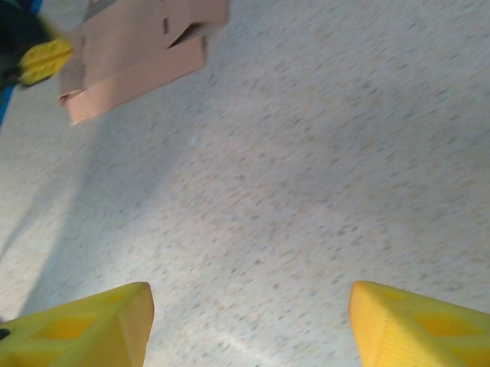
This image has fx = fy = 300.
If the gripper moves 800 mm in the direction it points, is it still short of the cardboard at (133,49), or not?
(a) Yes
(b) No
b
Which direction, left or right, aligns the end effector with the cardboard at (133,49)?
(a) right
(b) left
b
How far should the fingers shift up or down, in the wrist frame, to be in line with the cardboard at (133,49)?
(a) up: 62 mm
(b) down: 62 mm
a
